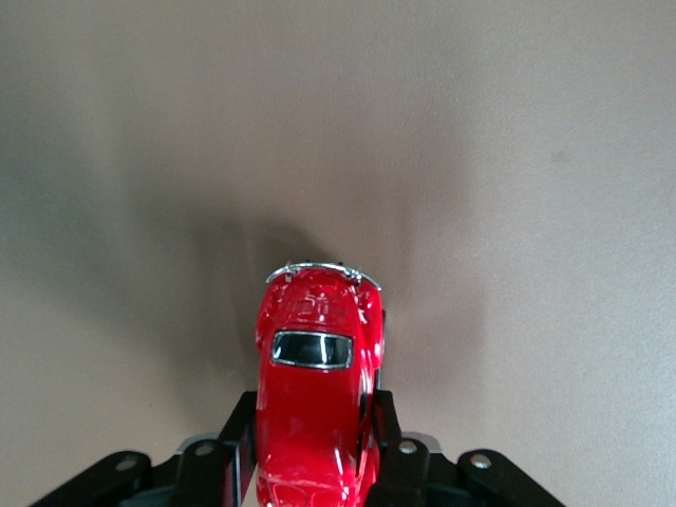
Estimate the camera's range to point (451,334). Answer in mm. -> About 149 millimeters.
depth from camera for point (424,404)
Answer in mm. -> About 157 millimeters.
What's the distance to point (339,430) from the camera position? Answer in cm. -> About 12.5 centimeters.
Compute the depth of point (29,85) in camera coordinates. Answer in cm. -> About 14.9 centimeters.
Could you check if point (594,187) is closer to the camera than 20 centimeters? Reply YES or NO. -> YES.
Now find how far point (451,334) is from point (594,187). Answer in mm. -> About 67 millimeters.
